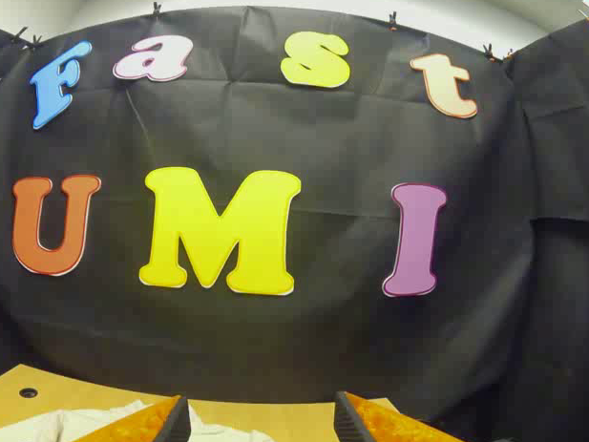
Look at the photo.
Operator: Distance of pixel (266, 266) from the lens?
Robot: Pixel (266, 266) sits about 676 millimetres away.
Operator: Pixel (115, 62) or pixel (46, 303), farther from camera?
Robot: Pixel (115, 62) lies farther out.
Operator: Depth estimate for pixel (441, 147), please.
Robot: The depth is 776 millimetres.
